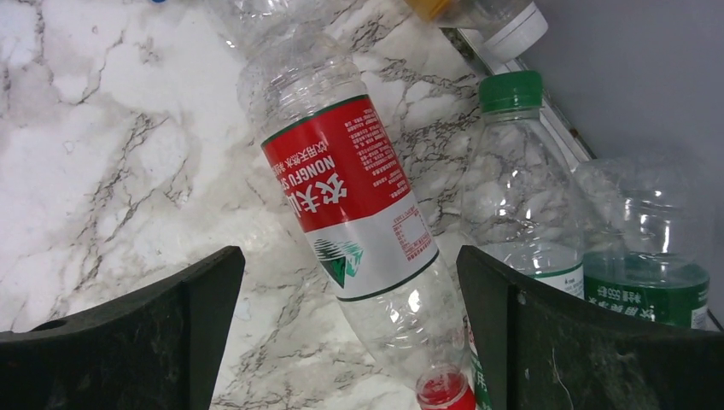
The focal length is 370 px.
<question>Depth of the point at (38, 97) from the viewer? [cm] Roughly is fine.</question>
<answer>approximately 22 centimetres</answer>
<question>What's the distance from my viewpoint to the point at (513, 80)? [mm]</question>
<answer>approximately 185 millimetres</answer>
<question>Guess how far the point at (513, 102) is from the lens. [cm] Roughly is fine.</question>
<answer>approximately 19 centimetres</answer>
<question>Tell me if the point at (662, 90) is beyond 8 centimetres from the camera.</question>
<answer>yes</answer>
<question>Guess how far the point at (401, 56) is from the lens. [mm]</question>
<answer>approximately 226 millimetres</answer>
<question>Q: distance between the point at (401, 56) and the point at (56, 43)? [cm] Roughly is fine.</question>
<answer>approximately 21 centimetres</answer>
